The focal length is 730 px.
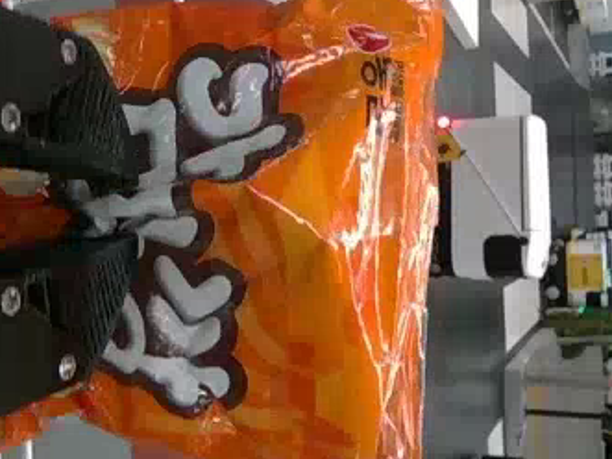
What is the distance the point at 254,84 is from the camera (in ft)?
0.633

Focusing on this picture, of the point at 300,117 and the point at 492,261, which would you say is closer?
the point at 300,117

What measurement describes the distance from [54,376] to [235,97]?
8.2 centimetres

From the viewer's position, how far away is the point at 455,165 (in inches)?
126.23

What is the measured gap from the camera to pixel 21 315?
0.460ft

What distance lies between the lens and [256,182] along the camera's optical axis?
0.184 meters

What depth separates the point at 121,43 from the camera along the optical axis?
20.4 centimetres

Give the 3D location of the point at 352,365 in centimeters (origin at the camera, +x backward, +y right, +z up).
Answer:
(-18.8, 1.2, -3.5)

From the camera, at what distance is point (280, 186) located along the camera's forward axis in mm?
183

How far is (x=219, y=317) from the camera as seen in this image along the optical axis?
19.2cm

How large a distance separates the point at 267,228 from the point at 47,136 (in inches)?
2.23

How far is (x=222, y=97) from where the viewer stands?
0.632 ft

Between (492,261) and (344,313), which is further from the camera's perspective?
(492,261)

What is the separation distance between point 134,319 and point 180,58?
70 millimetres

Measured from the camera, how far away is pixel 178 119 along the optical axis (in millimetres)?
192

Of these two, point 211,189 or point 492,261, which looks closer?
point 211,189

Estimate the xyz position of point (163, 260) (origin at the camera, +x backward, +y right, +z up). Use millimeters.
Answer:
(-195, -37, -8)

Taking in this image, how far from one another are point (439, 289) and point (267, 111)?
12.555ft

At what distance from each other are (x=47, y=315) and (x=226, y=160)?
0.195ft

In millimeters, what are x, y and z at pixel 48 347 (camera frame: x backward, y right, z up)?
(-148, -50, -23)
